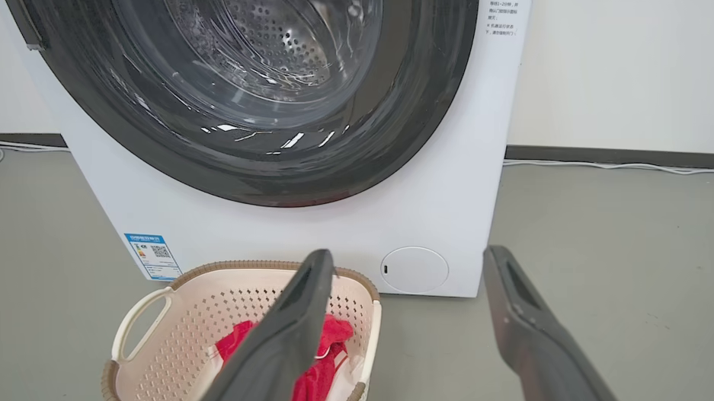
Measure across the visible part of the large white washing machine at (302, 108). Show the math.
True size ≈ 61.8 cm
Edges: (51, 108), (510, 108)
Size in the image = 510 − 51 = 459 px
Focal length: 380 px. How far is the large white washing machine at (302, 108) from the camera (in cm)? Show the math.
Depth = focal length × true size / size in the image = 380 × 61.8 / 459 = 51.2 cm
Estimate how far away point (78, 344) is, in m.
0.640
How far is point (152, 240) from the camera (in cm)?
65.9
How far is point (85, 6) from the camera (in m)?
0.418
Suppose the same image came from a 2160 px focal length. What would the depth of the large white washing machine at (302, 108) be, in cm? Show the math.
Depth = focal length × true size / size in the image = 2160 × 61.8 / 459 = 290.8 cm
